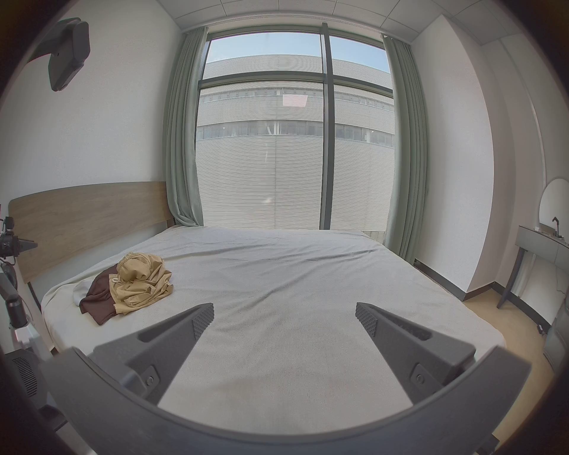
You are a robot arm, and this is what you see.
The distance between the camera and the surface at x=189, y=98 comes out to 3.6 feet.
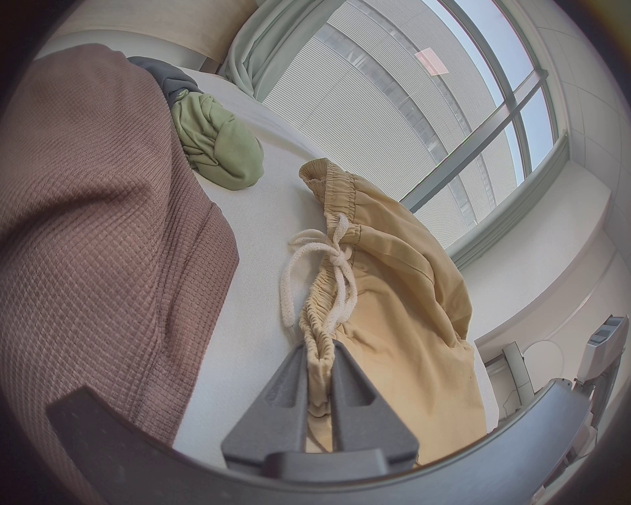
The distance between the camera and the surface at x=443, y=290 comes out to 0.5 feet.
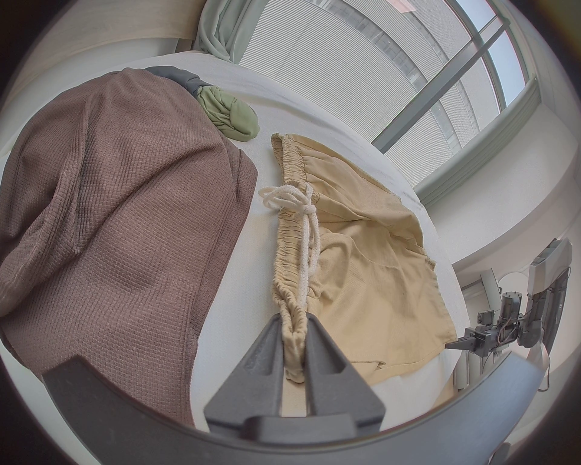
The distance between the camera and the surface at x=184, y=161 comes out to 0.4 feet.
